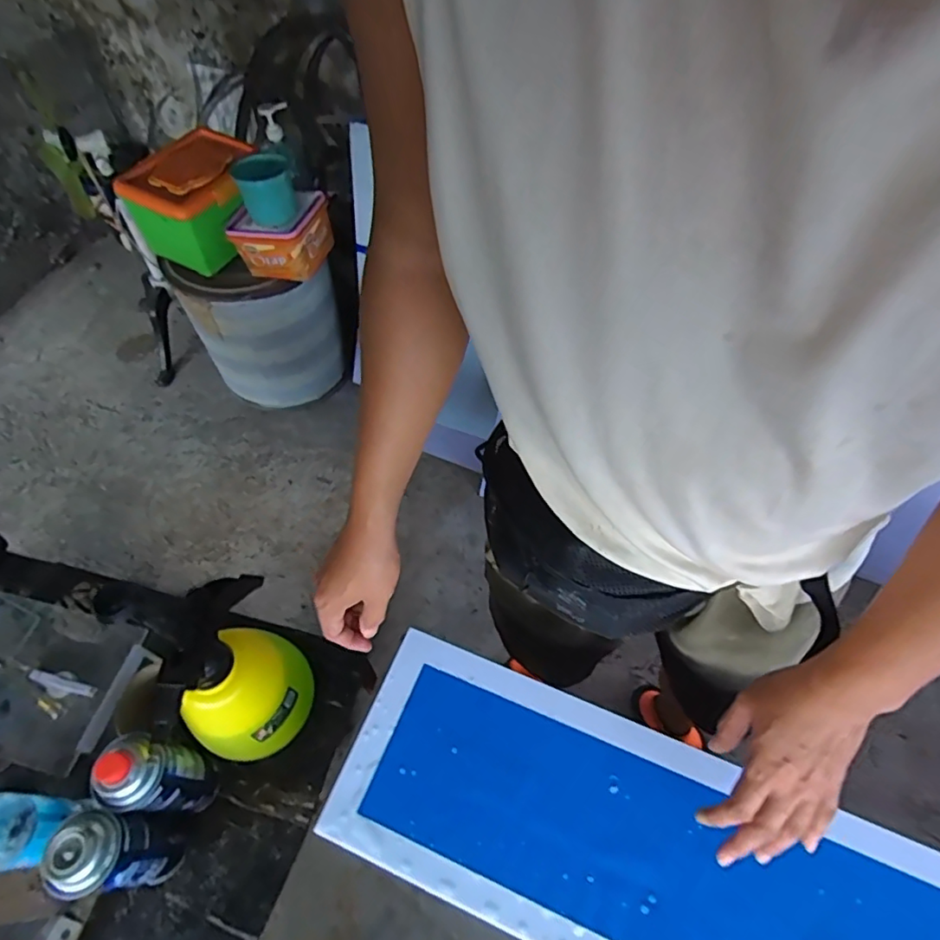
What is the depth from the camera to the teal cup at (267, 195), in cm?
124.5
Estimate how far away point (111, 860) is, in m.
0.54
